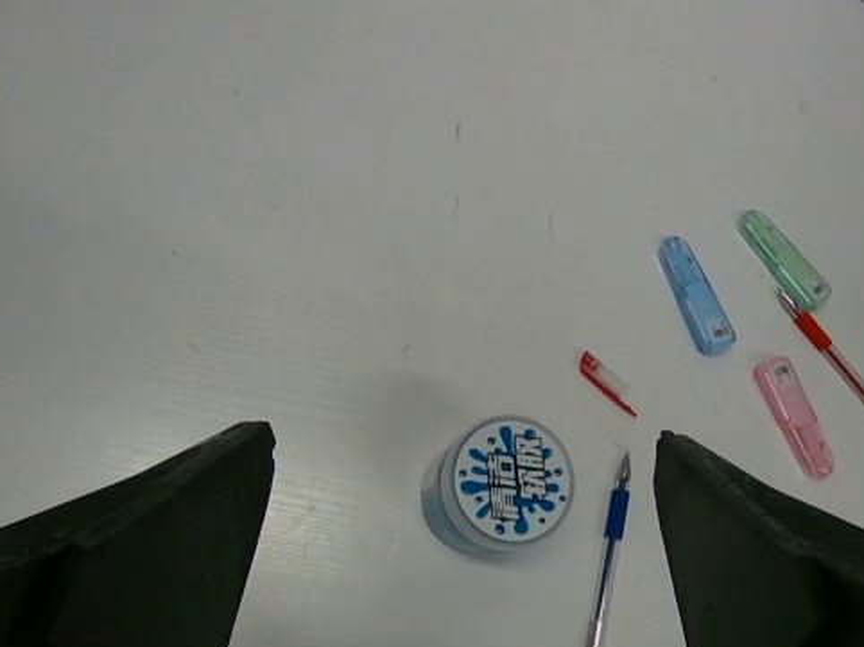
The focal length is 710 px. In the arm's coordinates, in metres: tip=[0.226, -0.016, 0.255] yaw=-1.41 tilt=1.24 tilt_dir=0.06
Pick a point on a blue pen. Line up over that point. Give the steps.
Blue pen: pixel (617, 515)
Going straight down, the gripper lands at: (345, 547)
Error right in the picture ≈ 0.156 m
Error up in the picture ≈ 0.024 m
Picture right, in the arm's axes = (cos(yaw), sin(yaw)) = (cos(-1.41), sin(-1.41)) = (0.160, -0.987)
Picture up, in the arm's axes = (-sin(yaw), cos(yaw)) = (0.987, 0.160)
Move = error right × picture right + error up × picture up = 0.156 × (0.160, -0.987) + 0.024 × (0.987, 0.160) = (0.049, -0.150) m
Goal = tip + move = (0.226, -0.016) + (0.049, -0.150) = (0.275, -0.166) m
Distance to move = √(0.049² + (-0.150)²) = 0.158 m
Lined up before moving (within 0.02 m)? 0.158 ≥ 0.02, so no
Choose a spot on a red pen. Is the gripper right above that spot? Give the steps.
Red pen: pixel (803, 318)
Going straight down, the gripper lands at: (345, 547)
Error right in the picture ≈ 0.305 m
Error up in the picture ≈ 0.168 m
Picture right, in the arm's axes = (cos(yaw), sin(yaw)) = (cos(-1.41), sin(-1.41)) = (0.160, -0.987)
Picture up, in the arm's axes = (-sin(yaw), cos(yaw)) = (0.987, 0.160)
Move = error right × picture right + error up × picture up = 0.305 × (0.160, -0.987) + 0.168 × (0.987, 0.160) = (0.215, -0.274) m
Goal = tip + move = (0.226, -0.016) + (0.215, -0.274) = (0.441, -0.290) m
Distance to move = √(0.215² + (-0.274)²) = 0.348 m
Lined up (within 0.02 m)? 0.348 ≥ 0.02, so no
